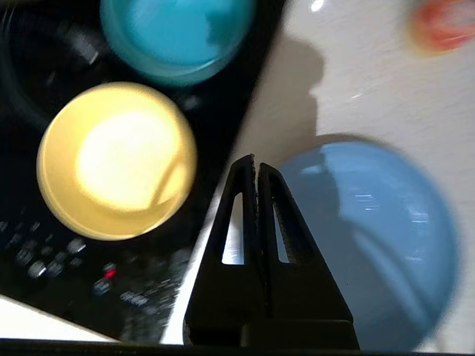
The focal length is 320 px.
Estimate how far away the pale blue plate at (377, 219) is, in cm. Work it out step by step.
True size ≈ 18.9 cm
Edge pixels: (342, 143), (429, 332)
Apparent size = √((429 − 342)² + (332 − 143)²) = 208 px
Depth = focal length × true size / apparent size = 320 × 18.9 / 208 = 29.1 cm
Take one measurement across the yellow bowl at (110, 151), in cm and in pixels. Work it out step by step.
True size ≈ 12.6 cm
Edge pixels: (81, 93), (150, 230)
Apparent size = √((150 − 81)² + (230 − 93)²) = 153 px
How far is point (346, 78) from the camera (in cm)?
31.7
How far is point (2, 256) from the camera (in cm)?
29.3
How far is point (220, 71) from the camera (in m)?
0.310
